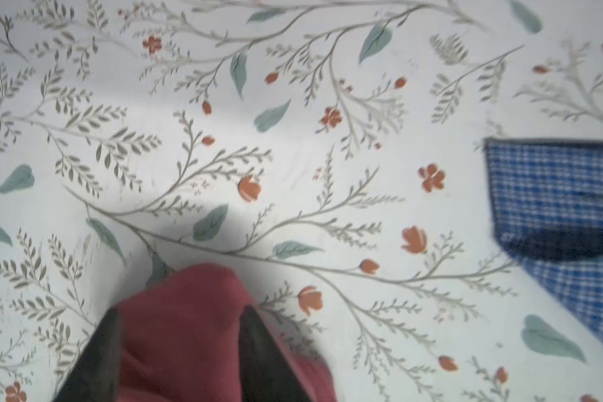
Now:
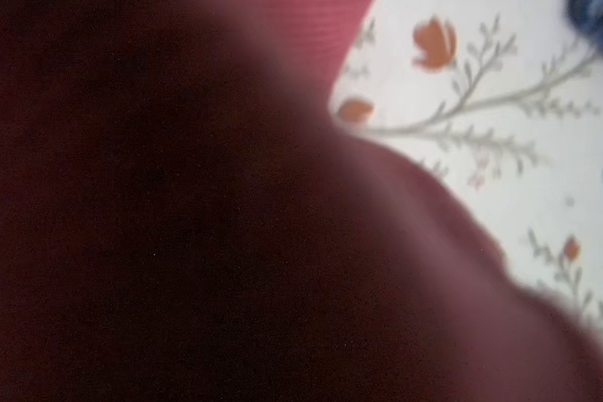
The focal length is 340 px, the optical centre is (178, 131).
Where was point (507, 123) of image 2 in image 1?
[458, 290]
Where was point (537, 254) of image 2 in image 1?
[478, 372]
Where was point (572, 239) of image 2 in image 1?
[502, 369]
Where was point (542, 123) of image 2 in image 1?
[479, 294]
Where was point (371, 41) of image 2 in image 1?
[379, 232]
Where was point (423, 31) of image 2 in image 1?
[408, 232]
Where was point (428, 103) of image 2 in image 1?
[410, 270]
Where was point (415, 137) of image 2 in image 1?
[402, 286]
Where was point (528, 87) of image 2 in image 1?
[470, 272]
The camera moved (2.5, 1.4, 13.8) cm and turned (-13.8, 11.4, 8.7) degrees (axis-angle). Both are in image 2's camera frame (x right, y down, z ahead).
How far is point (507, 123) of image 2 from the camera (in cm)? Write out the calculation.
Match in image 1: (458, 290)
Lens distortion: small, but non-square pixels can throw off triangulation
Depth ≈ 10.9 cm
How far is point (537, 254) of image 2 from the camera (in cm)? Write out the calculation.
Match in image 1: (478, 372)
Lens distortion: small, but non-square pixels can throw off triangulation
Depth ≈ 11.0 cm
